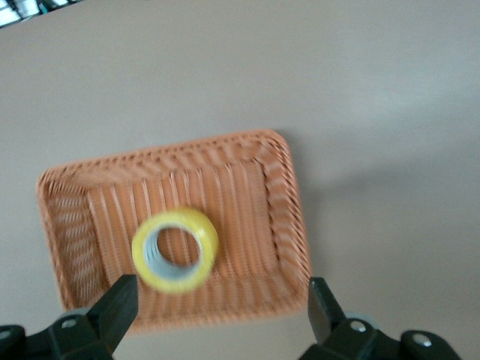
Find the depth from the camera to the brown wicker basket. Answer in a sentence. Its depth is about 42.9 centimetres.
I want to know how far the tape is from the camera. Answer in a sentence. The depth is 40.8 centimetres.
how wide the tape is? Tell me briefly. Maybe 11.7 centimetres.
